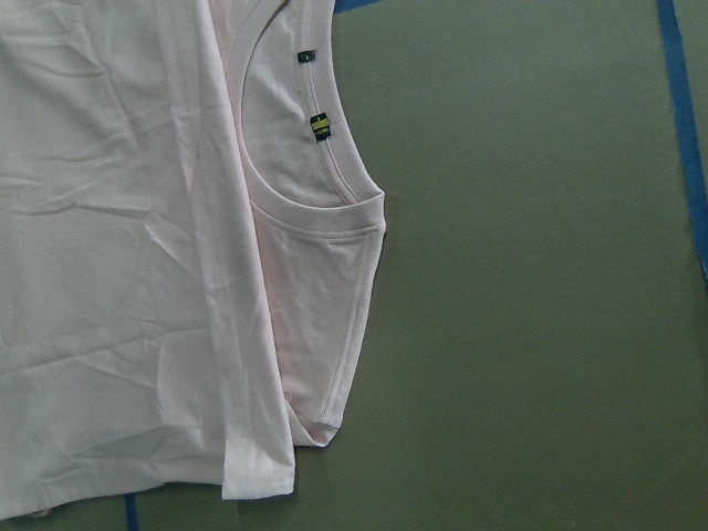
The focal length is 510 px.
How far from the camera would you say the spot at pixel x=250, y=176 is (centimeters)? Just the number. 36.0
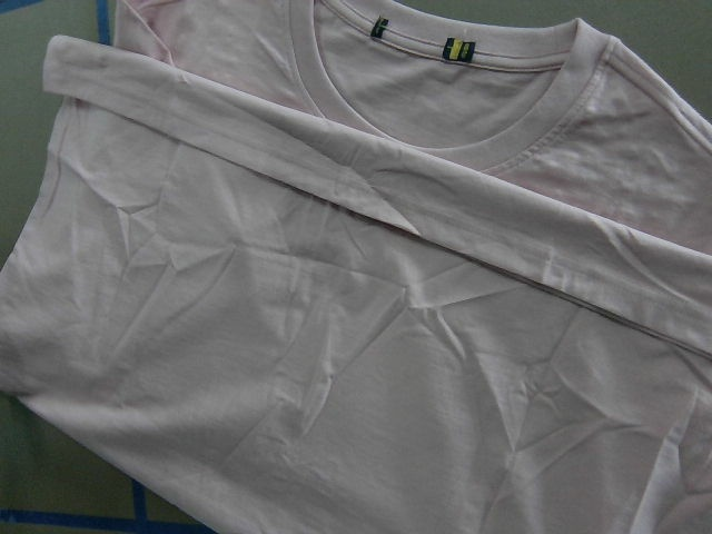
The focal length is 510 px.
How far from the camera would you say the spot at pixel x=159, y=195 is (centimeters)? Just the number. 35.3
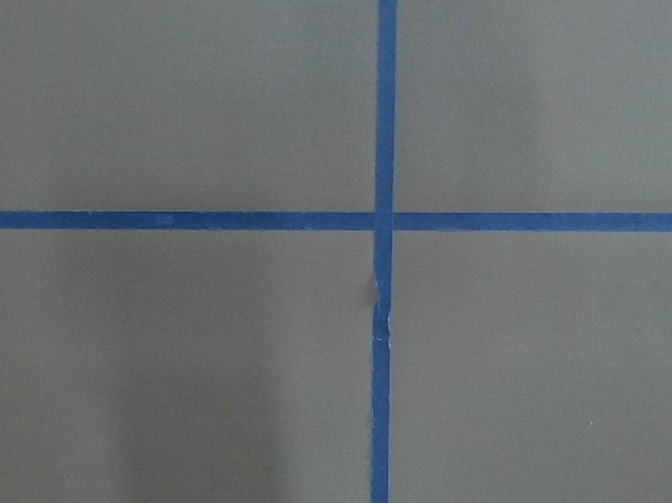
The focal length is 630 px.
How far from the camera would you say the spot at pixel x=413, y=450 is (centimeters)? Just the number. 34.6
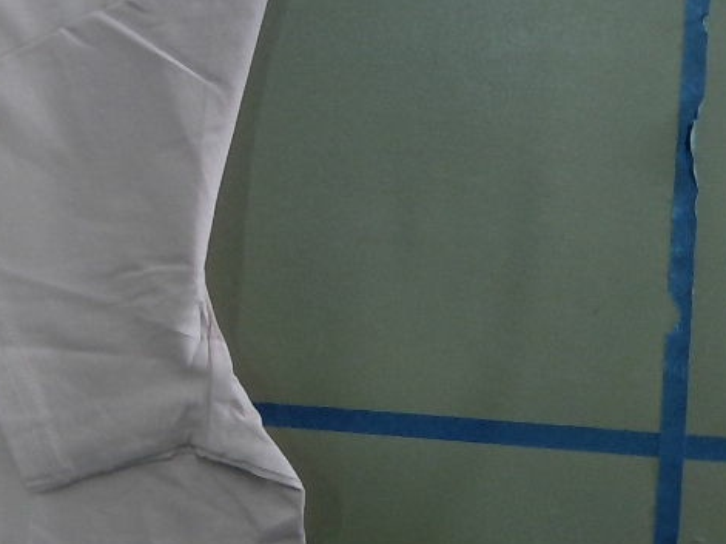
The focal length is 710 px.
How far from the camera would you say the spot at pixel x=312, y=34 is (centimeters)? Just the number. 30.2
